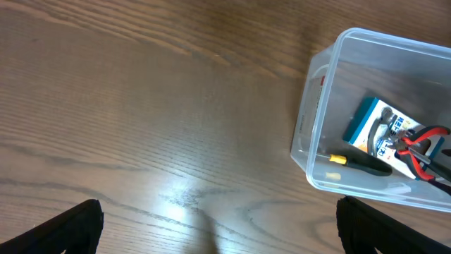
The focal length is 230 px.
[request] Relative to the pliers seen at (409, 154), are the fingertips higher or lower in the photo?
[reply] Lower
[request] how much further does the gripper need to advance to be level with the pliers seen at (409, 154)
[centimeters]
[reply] About 20.4 cm
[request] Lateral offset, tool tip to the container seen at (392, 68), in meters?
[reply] 0.255 m right
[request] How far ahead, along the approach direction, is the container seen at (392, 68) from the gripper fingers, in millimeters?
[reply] About 284 mm
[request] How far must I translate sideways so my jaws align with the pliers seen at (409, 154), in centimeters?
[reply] 26.2 cm right
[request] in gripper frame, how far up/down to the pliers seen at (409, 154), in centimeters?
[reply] 10.7 cm down
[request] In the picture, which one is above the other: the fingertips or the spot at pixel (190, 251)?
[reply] The fingertips
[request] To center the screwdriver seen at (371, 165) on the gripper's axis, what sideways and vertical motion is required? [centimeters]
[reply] 23.0 cm right, then 14.1 cm down
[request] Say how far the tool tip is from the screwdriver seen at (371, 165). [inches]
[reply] About 13.9 in
